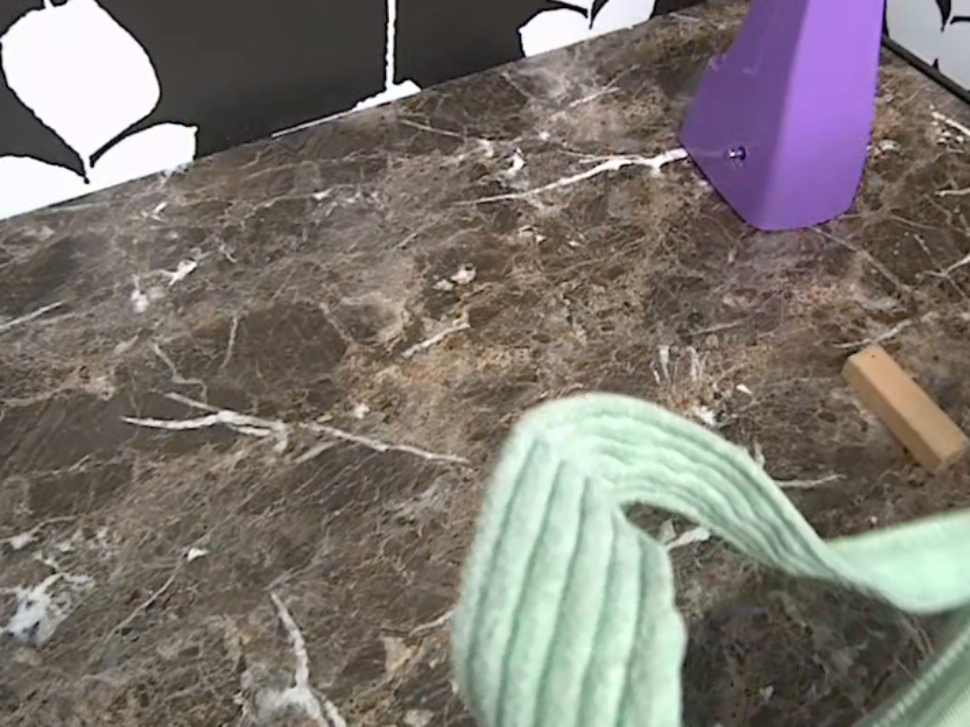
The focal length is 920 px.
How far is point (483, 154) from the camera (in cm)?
62.9
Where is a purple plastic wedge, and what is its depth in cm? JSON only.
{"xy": [775, 130], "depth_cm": 57.3}
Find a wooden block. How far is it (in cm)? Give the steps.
Position in the image: (929, 437)
Endpoints: (854, 356), (954, 461)
Size in pixels = sqrt((954 - 854)**2 + (461 - 356)**2) = 145 px
Actual size ~ 7.6 cm
Depth = focal length * actual size / size in pixels = 920 * 7.6 / 145 = 48.2 cm
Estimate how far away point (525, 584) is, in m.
0.085
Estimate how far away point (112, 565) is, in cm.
40.4
